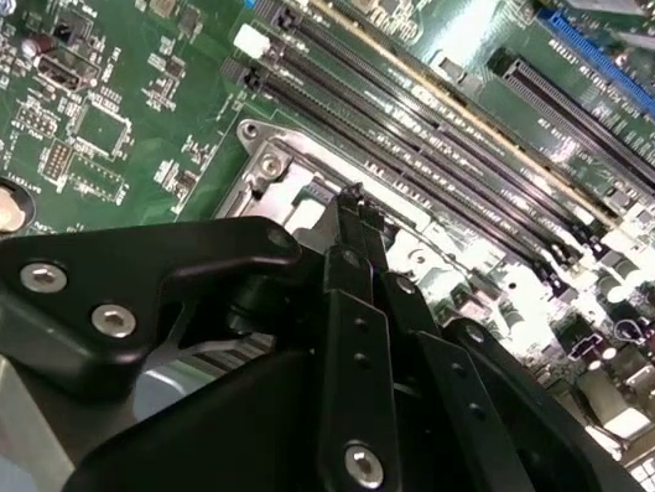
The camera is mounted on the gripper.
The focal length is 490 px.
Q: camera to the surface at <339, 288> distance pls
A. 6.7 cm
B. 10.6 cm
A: B
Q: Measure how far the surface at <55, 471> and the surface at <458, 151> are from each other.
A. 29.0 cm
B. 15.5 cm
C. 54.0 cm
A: B
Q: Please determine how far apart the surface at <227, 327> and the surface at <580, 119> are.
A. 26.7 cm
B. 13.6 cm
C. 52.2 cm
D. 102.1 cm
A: B
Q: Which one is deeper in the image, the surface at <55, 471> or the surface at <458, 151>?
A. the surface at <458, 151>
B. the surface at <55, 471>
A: A
